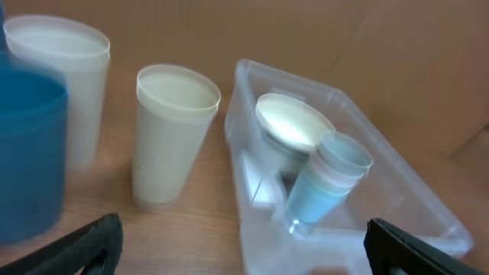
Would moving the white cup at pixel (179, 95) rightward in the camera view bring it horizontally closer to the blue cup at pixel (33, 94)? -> No.
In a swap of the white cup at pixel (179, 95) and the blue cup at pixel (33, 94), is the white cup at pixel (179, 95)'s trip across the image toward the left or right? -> Left.
